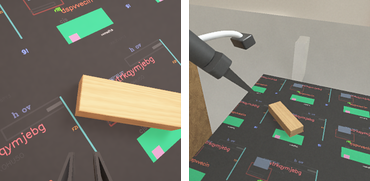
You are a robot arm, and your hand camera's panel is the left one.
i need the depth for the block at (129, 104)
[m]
about 0.208 m
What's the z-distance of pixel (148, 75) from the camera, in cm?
about 25.9 cm
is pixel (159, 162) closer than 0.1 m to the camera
nope
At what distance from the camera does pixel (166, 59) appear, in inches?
about 10.9 in
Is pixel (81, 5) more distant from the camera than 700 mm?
nope
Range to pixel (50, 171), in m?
about 0.187 m
